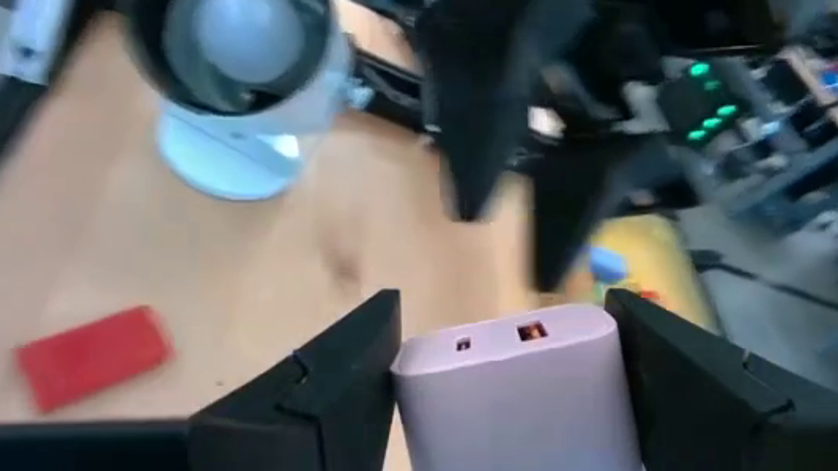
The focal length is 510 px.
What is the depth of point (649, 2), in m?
0.19
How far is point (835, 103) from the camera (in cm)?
286.3
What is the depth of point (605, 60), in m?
0.19
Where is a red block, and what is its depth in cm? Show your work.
Pixel: (77, 361)
Edge pixels: (82, 327), (106, 387)
Size in the image = √((106 - 82)² + (387 - 327)²) = 65 px
Physical size ≈ 3.5 cm
Depth = focal length · physical size / size in the image = 510 · 3.5 / 65 = 27.5 cm
